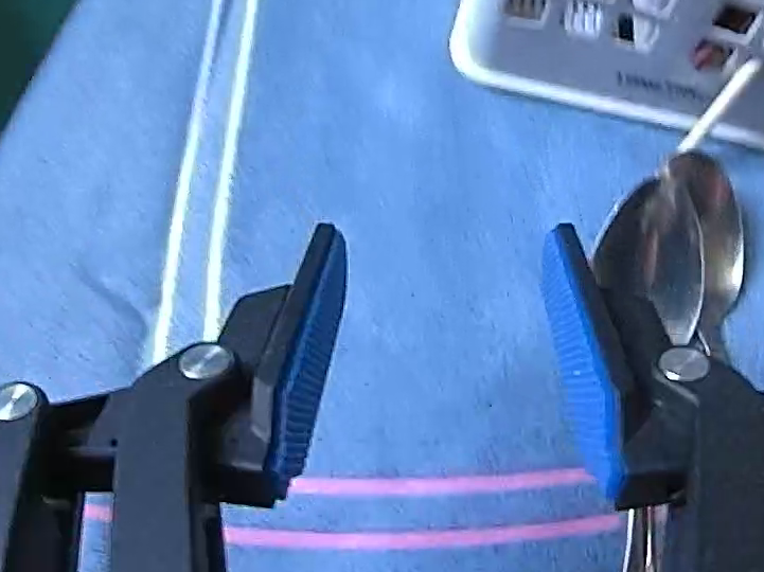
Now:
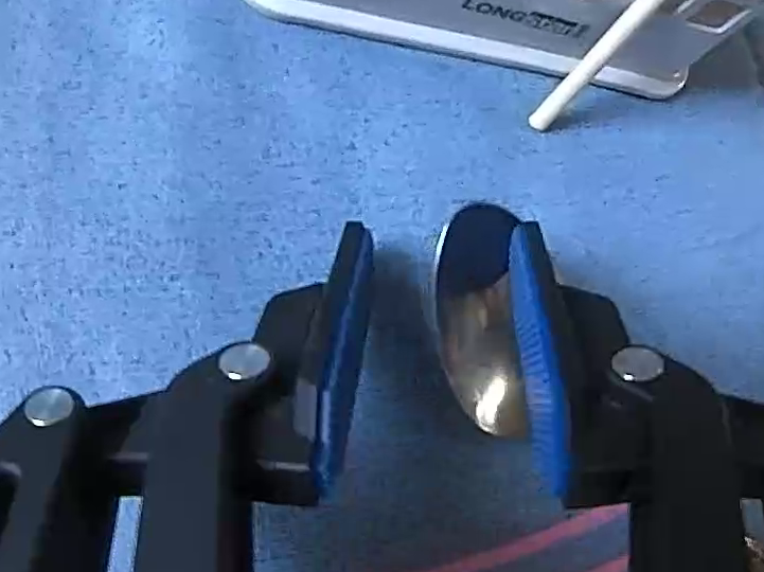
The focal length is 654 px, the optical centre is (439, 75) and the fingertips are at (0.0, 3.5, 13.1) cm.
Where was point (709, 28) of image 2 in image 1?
out of view
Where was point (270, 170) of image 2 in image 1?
[480, 185]
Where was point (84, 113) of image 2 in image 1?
[349, 139]
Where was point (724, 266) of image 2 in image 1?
out of view
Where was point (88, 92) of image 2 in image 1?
[352, 126]
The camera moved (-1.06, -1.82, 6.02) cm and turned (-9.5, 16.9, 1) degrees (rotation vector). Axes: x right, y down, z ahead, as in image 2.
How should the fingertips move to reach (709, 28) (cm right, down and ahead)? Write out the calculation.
In image 1: out of view, so can't triangulate
Depth by eye ≈ 16.1 cm
Right of the camera ≈ 7.1 cm
Down from the camera ≈ -1.3 cm
From the fingertips = (right, down, depth) − fingertips = (7.1, -1.3, 16.1) − (0.0, 3.5, 13.1) = (7.1, -4.8, 3.0) cm
Between the fingers? no
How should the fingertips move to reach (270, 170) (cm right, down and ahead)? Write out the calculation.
In image 1: (480, 185)
Lens distortion: small
Corrected for the turn = (480, 185) rotated by (9.5, -16.9, -1) degrees = (286, 77)
Parallax in y = 77 − 170 = -93 px
Pixels from centre = 77 − 75 = 2 px
Depth = (focal length × move down − pixels from centre × move ahead) / parallax = (654 × (-1.82) − 2 × 6.02) / (-93) = (-1190.28 − 12.04) / (-93) = -1202.32 / (-93) = 12.9 cm
Right of the camera = (x − centre x) × depth / focal length = (270 − 439) × 12.9 / 654 = -3.3 cm
Down from the camera = (y − centre y) × depth / focal length = (170 − 75) × 12.9 / 654 = 1.9 cm
From the fingertips = (right, down, depth) − fingertips = (-3.3, 1.9, 12.9) − (0.0, 3.5, 13.1) = (-3.3, -1.6, -0.2) cm
Between the fingers? maybe
